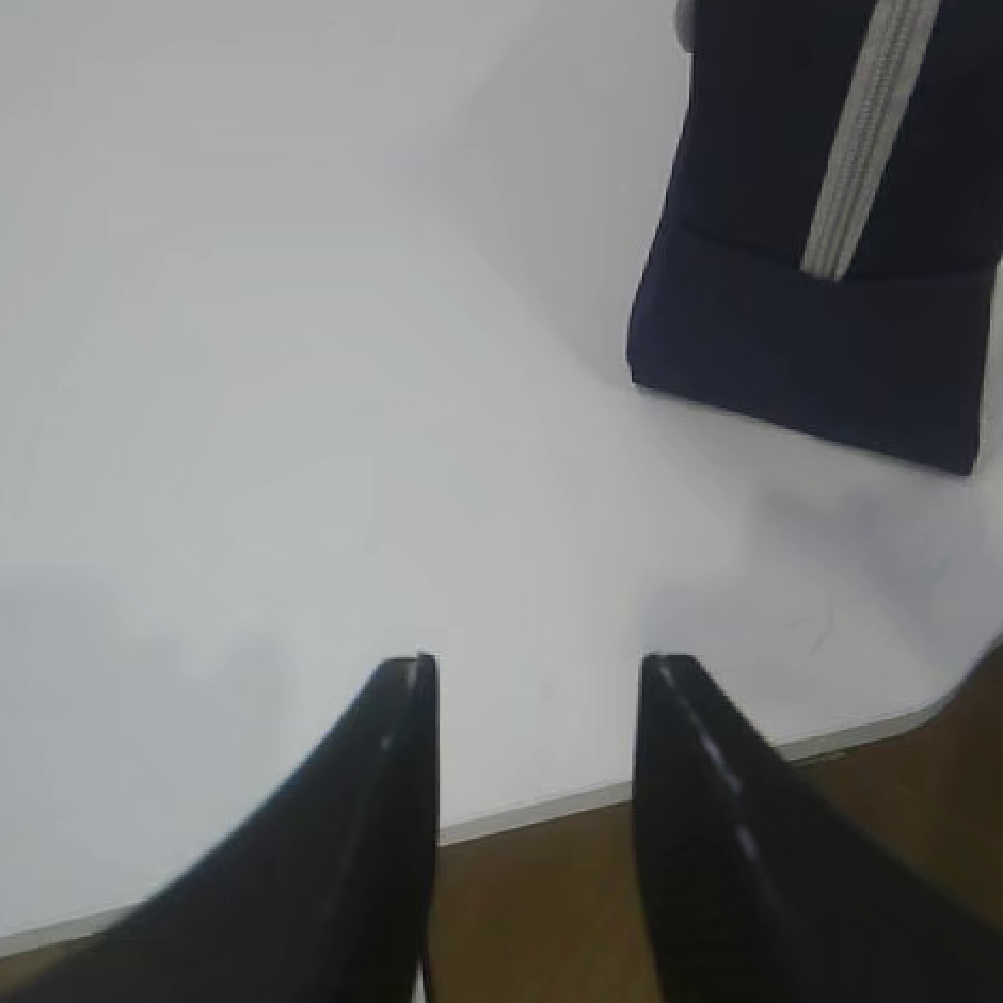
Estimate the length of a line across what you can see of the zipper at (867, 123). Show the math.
Real size ≈ 1.6 cm
Endpoints: (842, 116), (897, 133)
Apparent size = √((897 - 842)² + (133 - 116)²) = 58 px
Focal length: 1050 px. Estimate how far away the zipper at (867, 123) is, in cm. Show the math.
Depth = focal length × real size / apparent size = 1050 × 1.6 / 58 = 29.0 cm
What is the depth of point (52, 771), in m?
0.362
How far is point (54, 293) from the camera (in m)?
0.507
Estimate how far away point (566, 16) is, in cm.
61.3
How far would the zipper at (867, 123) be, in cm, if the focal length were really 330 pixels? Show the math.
Depth = focal length × real size / apparent size = 330 × 1.6 / 58 = 9.1 cm
